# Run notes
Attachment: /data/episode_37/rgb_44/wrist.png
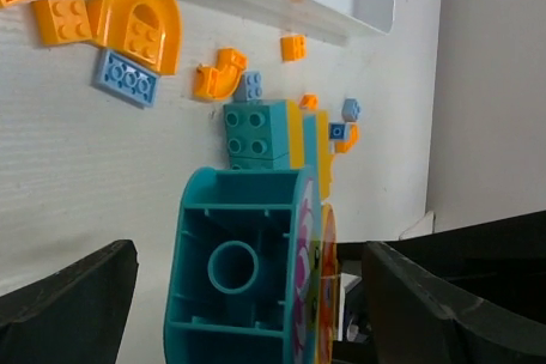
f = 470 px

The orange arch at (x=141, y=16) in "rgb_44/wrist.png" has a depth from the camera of 210 millimetres.
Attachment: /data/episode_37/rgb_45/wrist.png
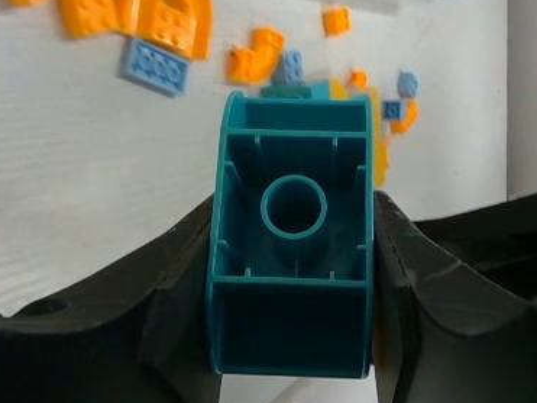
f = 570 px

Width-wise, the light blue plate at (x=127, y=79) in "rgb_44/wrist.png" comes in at 18 millimetres.
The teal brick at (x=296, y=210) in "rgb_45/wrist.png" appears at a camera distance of 135 millimetres.
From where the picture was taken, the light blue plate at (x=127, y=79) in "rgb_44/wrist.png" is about 210 millimetres away.
